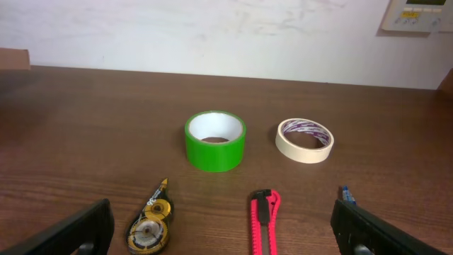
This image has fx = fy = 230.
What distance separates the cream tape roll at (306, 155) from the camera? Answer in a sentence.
That's 13.7 in.

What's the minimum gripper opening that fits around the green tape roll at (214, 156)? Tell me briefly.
roughly 3.2 in

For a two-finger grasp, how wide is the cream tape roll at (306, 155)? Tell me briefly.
Probably around 3.3 in.

